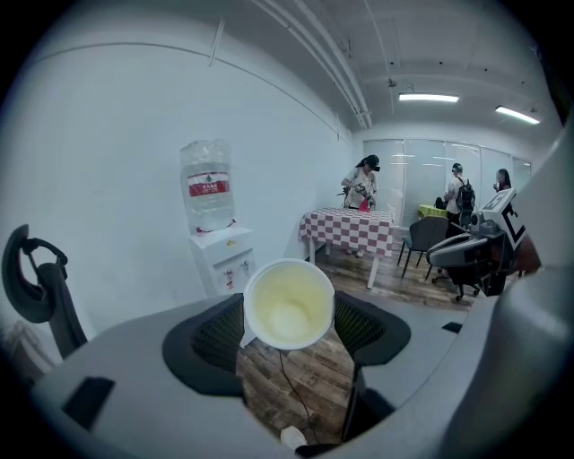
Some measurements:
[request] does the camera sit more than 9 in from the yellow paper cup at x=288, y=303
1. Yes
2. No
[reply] 2.
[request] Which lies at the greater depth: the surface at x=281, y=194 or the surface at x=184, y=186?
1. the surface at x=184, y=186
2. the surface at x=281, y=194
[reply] 2.
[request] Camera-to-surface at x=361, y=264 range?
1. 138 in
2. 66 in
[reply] 2.
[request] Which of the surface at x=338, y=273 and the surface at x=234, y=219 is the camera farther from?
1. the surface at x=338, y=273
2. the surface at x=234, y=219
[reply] 1.
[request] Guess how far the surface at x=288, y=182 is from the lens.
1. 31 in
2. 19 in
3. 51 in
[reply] 3.
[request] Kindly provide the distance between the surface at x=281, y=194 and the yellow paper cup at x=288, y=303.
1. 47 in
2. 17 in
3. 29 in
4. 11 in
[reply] 1.
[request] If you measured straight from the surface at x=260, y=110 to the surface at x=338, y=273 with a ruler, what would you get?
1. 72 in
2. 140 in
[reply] 1.
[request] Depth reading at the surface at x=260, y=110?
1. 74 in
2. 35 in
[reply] 2.
